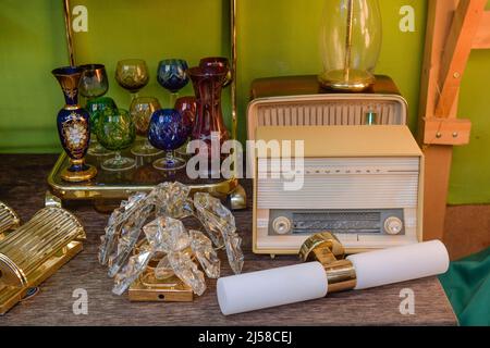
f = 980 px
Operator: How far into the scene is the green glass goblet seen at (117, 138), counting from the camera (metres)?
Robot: 1.82
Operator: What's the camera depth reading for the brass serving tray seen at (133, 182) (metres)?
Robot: 1.82
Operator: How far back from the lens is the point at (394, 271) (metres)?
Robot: 1.60
